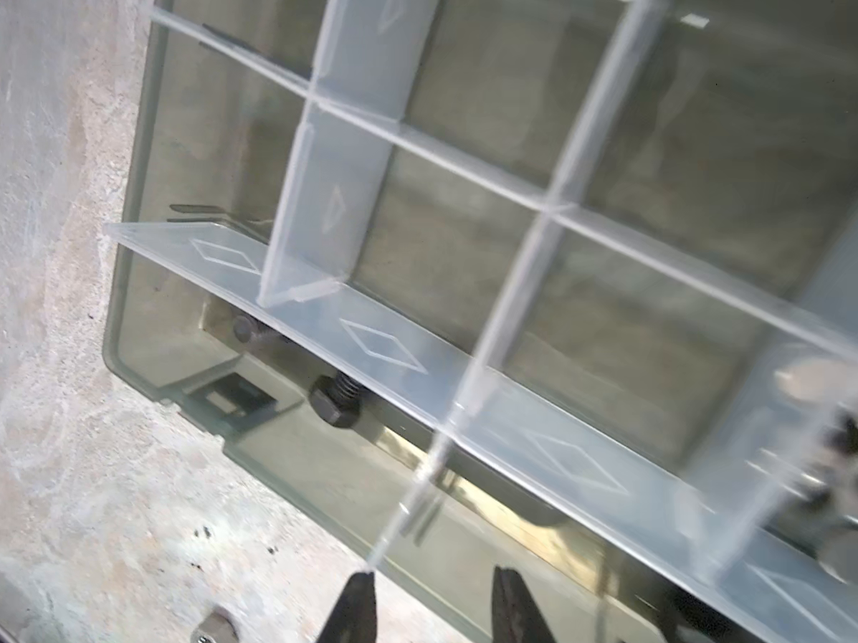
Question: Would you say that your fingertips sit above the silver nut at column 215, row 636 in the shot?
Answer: yes

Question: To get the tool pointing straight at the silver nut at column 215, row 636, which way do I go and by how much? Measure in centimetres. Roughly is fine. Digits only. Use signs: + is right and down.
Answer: [-12, +19]

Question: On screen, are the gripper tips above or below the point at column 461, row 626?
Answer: above

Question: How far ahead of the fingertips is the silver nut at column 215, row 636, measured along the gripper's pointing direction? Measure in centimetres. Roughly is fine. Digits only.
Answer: 11

